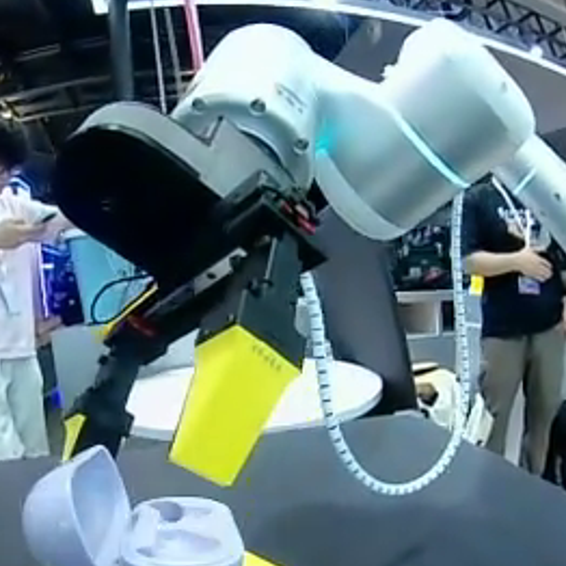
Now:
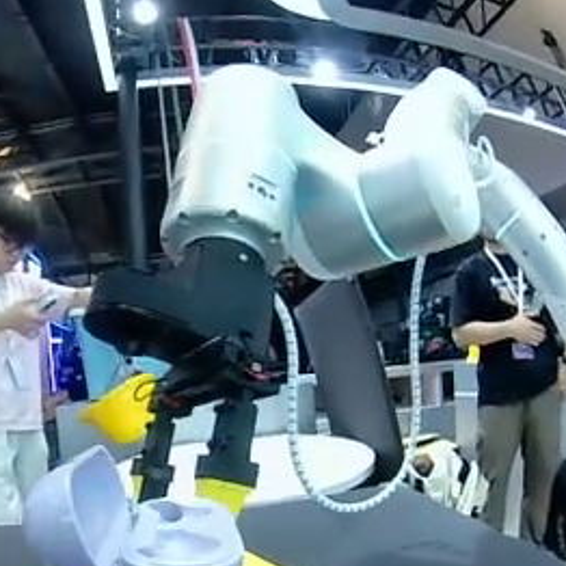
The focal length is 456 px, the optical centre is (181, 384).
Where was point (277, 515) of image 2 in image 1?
[289, 443]
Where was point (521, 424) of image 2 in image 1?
[524, 360]
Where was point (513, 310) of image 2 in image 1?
[520, 243]
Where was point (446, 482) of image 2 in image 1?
[450, 413]
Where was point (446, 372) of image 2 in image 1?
[446, 301]
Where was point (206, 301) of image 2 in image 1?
moved
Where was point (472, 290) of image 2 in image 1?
[478, 220]
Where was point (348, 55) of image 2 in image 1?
out of view
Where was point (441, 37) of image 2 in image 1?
out of view
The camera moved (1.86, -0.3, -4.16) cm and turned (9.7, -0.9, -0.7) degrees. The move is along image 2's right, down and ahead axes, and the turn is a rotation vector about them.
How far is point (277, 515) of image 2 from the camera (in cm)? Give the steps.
Match in image 1: (289, 443)
Lens distortion: too large to triangulate
Estimated depth ≈ 60.0 cm
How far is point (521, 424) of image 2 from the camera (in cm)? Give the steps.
Match in image 1: (524, 360)
Lens distortion: too large to triangulate
Estimated depth ≈ 135.9 cm
